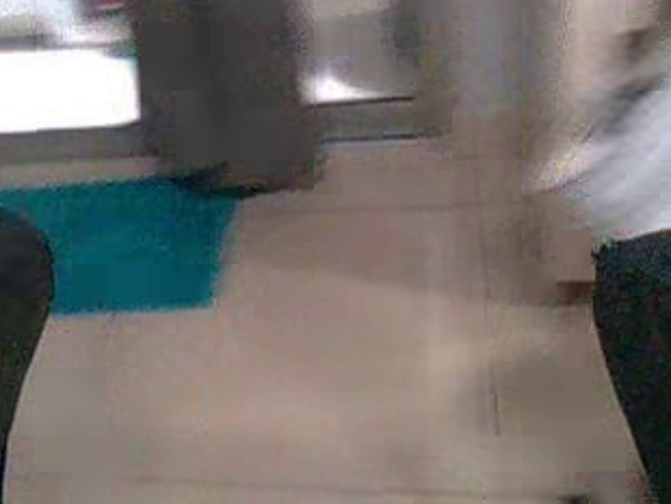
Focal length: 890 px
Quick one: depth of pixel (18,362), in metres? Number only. 0.083
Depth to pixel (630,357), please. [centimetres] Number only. 9.5
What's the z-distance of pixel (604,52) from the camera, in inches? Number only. 39.2
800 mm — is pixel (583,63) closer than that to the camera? No
